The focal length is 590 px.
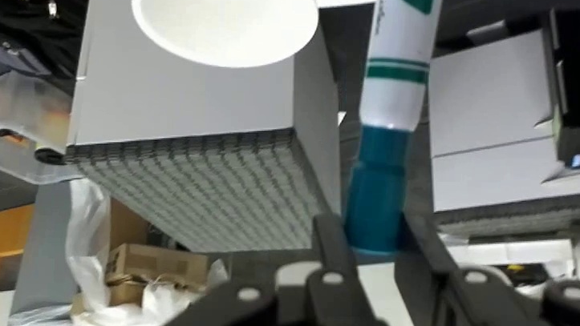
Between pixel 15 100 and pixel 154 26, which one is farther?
pixel 15 100

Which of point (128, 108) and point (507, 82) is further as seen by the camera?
point (507, 82)

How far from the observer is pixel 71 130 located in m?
1.19

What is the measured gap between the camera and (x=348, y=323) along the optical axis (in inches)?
4.05

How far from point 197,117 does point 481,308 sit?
1066mm

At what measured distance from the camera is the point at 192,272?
221.2 centimetres

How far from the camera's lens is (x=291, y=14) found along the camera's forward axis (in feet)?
1.04

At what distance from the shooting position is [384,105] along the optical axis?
0.524 feet

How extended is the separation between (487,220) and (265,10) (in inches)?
52.21

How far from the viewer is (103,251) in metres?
2.16

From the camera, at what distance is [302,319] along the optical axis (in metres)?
0.12

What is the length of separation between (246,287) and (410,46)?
80 millimetres

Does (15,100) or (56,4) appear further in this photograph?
(15,100)

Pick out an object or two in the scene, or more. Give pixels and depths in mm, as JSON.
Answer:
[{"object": "slim teal-capped white marker", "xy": [398, 70], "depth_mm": 159}]

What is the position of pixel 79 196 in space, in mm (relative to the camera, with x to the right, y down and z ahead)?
(-840, 134, 2309)

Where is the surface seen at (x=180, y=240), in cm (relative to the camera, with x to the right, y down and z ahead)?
(-33.0, 23.3, 174.0)

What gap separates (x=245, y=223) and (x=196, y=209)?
0.545 ft

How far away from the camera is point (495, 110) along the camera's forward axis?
1.63 meters
